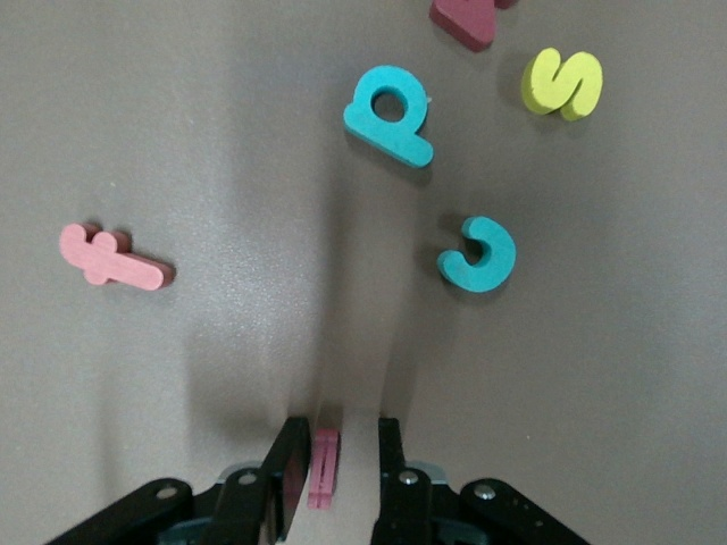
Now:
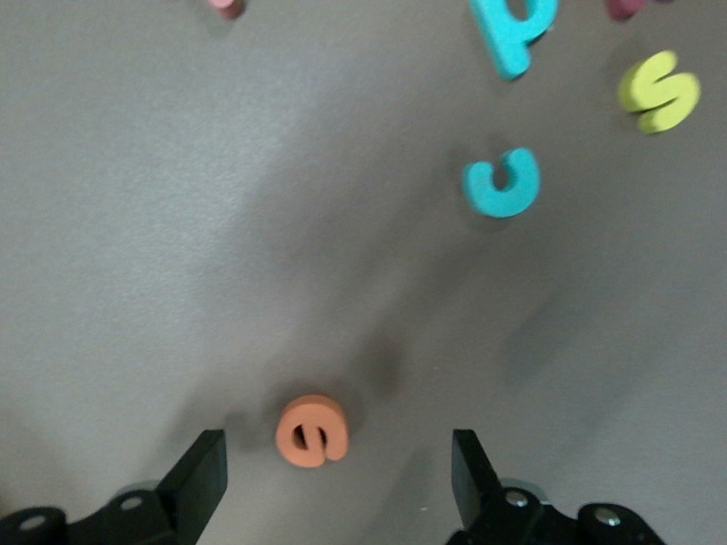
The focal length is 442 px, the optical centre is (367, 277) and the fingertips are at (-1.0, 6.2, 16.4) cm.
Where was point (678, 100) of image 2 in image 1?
[584, 80]
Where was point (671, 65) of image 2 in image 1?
[558, 56]
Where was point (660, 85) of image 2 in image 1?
[560, 79]
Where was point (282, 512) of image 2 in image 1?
out of view
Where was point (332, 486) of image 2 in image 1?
out of view
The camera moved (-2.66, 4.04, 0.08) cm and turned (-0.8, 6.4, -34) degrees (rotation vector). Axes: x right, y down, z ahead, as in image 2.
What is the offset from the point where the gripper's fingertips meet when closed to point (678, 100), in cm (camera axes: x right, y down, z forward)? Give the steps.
In image 1: (584, 80)
Lens distortion: small
Without the rotation = (584, 80) rotated by (0.8, -6.4, 34) degrees = (598, 218)
Parallax in y = 218 − 100 = 118 px
Pixels from centre = 218 − 277 = -59 px
Depth = (focal length × move down − pixels from centre × move ahead) ÷ parallax = (442 × 4.04 − (-59) × 0.08) ÷ 118 = (1785.68 − (-4.72)) ÷ 118 = 1790.4 ÷ 118 = 15.2 cm
Right of the camera ≈ 10.9 cm
Down from the camera ≈ -6.2 cm
From the fingertips = (right, down, depth) − fingertips = (10.9, -6.2, 15.2) − (-1.0, 6.2, 16.4) = (11.9, -12.4, -1.2) cm
If I closed now, would that point be between the fingertips? no
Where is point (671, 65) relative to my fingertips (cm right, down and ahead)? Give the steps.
In image 1: (558, 56)
Lens distortion: small
Without the rotation = (558, 56) rotated by (0.8, -6.4, 34) degrees = (592, 185)
Parallax in y = 185 − 65 = 120 px
Pixels from centre = 185 − 277 = -92 px
Depth = (focal length × move down − pixels from centre × move ahead) ÷ parallax = (442 × 4.04 − (-92) × 0.08) ÷ 120 = (1785.68 − (-7.36)) ÷ 120 = 1793.04 ÷ 120 = 14.9 cm
Right of the camera ≈ 10.4 cm
Down from the camera ≈ -7.3 cm
From the fingertips = (right, down, depth) − fingertips = (10.4, -7.3, 14.9) − (-1.0, 6.2, 16.4) = (11.4, -13.5, -1.5) cm
If I closed now, would that point be between the fingertips? no
